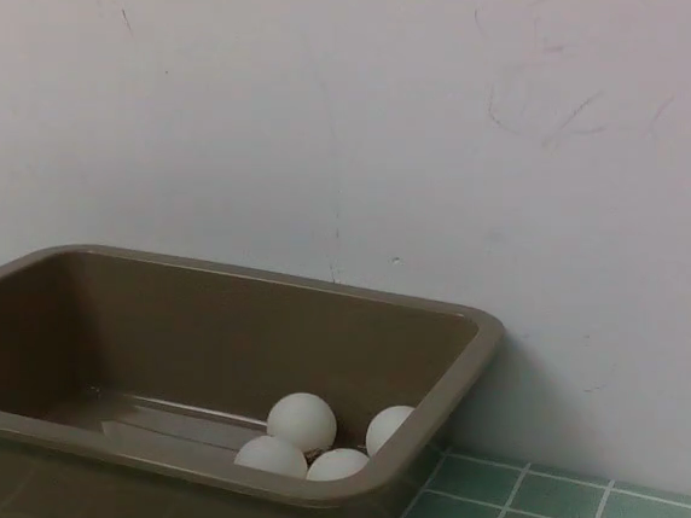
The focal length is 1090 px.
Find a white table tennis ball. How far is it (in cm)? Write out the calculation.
Location: (305, 426)
Endpoints: (274, 406), (334, 436)
Apparent size = √((334 - 274)² + (436 - 406)²) = 67 px
Real size ≈ 3.8 cm
Depth = focal length · real size / apparent size = 1090 · 3.8 / 67 = 61.8 cm
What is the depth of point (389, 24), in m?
0.565
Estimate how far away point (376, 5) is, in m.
0.563
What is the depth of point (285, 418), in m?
0.609
